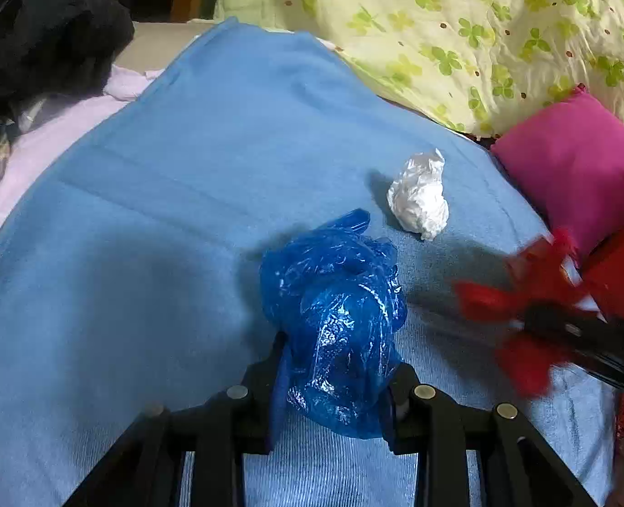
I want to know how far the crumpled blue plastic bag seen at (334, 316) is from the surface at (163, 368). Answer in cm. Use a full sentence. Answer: The 3D distance between the crumpled blue plastic bag seen at (334, 316) and the surface at (163, 368) comes to 8.9 centimetres.
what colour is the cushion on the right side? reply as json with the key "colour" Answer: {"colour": "pink"}
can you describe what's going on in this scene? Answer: a black gripper is at a crumpled blue plastic bag on a blue cloth, with a crinkled silvery-white lump lying nearby. a blurry red object is by another dark gripper-like part on the right. there's a pink cushion and a pale fabric with green clover shapes in the background.
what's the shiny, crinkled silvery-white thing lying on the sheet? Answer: a crumpled ball of foil or wrapper
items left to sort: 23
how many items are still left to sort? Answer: 23 items
